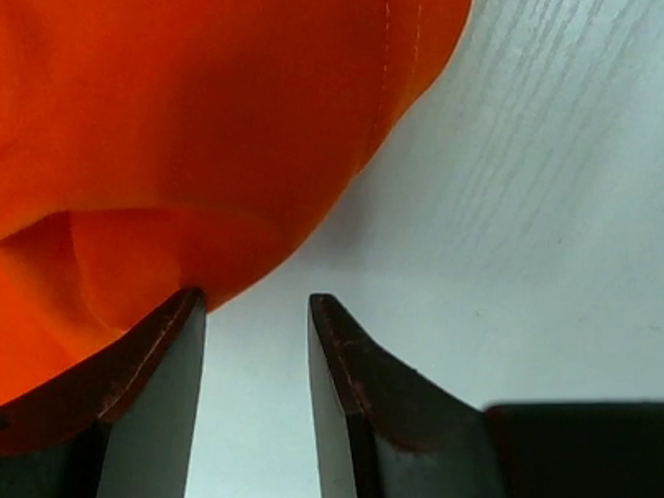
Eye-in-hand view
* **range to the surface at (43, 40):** 0.13m
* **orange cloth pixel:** (89, 74)
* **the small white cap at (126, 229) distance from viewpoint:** not in view
